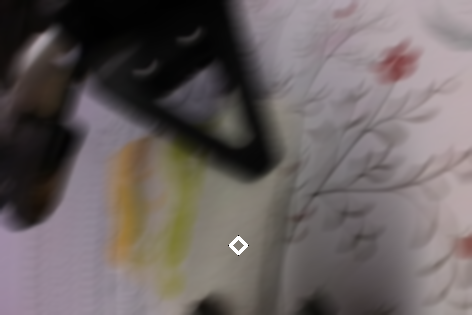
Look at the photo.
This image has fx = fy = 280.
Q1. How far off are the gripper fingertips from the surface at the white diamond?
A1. 0.03 m

